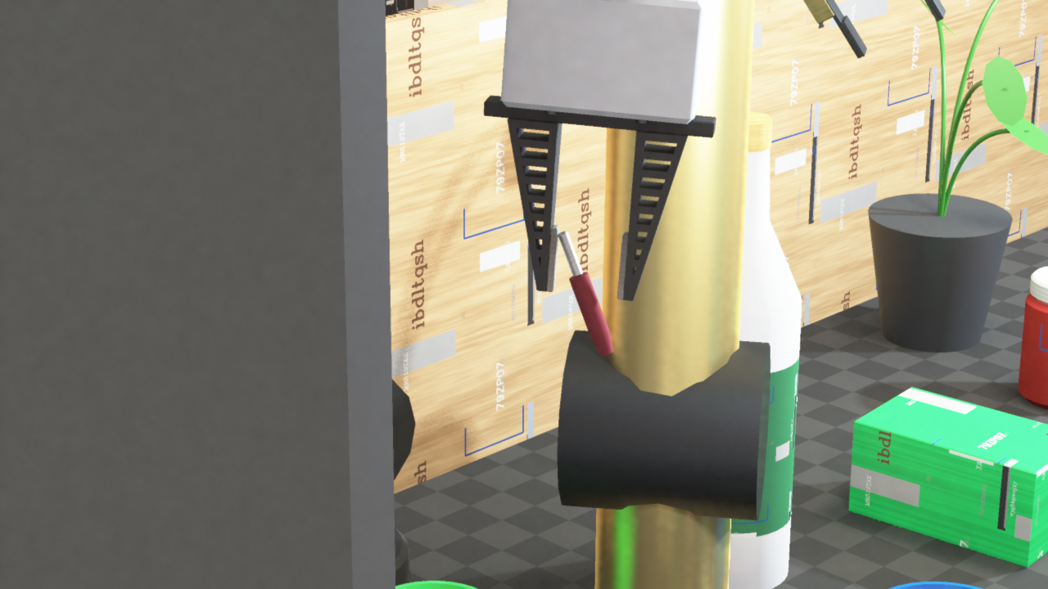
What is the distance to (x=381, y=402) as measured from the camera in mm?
762

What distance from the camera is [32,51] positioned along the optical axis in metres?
0.835

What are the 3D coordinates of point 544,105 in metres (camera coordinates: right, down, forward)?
(0.008, -0.070, 0.821)

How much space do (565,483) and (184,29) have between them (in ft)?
1.647

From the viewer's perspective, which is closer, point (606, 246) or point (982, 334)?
point (606, 246)

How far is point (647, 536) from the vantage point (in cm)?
121.8

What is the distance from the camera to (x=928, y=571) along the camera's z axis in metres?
1.434

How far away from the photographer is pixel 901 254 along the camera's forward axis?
1.763 metres

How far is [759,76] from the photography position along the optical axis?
7.327 feet

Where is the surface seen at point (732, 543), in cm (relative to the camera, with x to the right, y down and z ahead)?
(13.0, 15.6, 139.0)

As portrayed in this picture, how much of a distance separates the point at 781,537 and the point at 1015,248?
0.721 m

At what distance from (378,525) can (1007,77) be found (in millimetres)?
952

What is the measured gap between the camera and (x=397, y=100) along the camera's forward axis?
1882mm

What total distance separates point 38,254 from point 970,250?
1.034 metres

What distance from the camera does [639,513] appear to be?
47.83 inches

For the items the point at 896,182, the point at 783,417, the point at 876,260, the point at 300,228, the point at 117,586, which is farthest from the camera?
the point at 896,182
